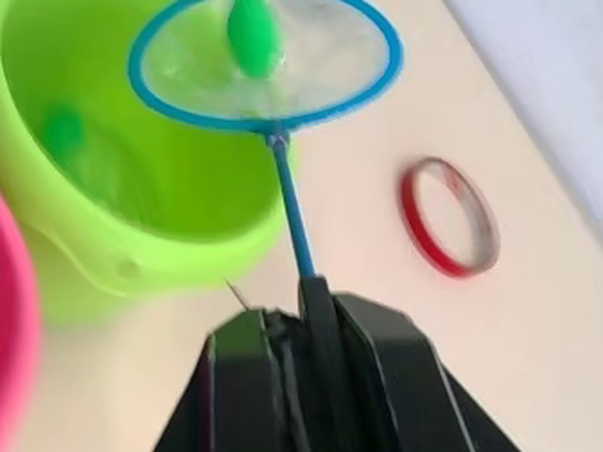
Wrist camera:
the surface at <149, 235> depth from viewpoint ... 7.6 in
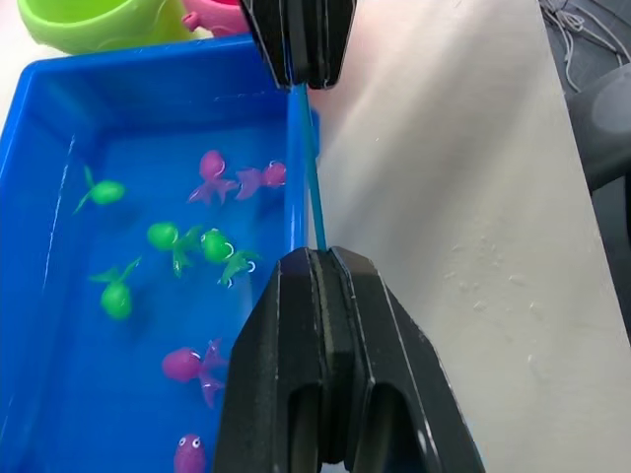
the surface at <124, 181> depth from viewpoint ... 11.3 in
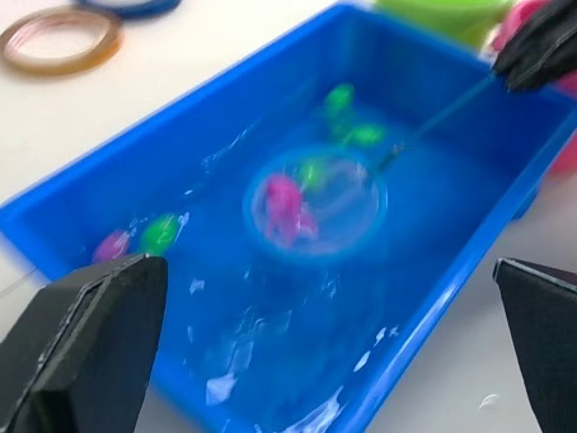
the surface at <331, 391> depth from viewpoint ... 9.5 in
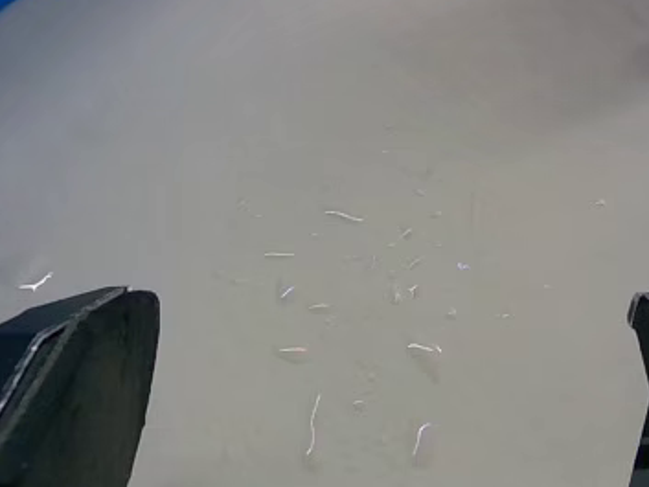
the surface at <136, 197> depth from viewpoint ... 7.5 in
